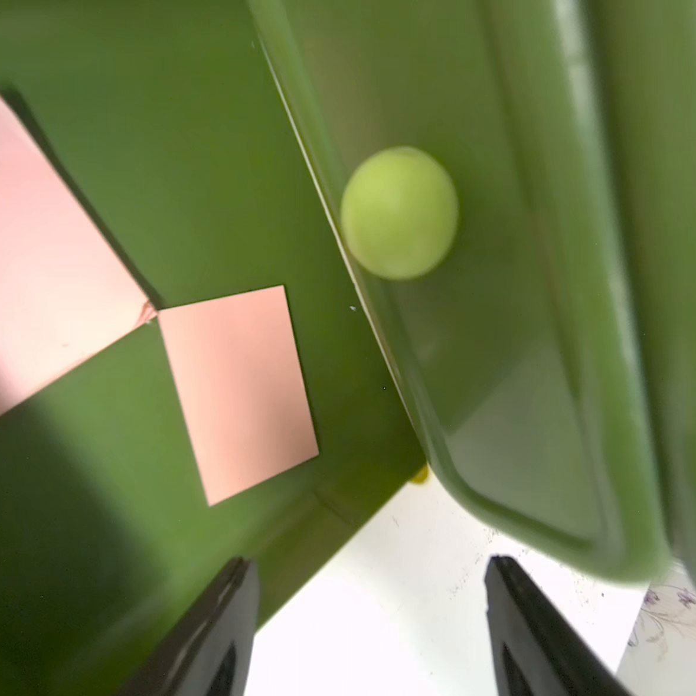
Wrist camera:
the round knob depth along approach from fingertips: 17 millimeters.
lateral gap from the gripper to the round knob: 6 millimeters right.
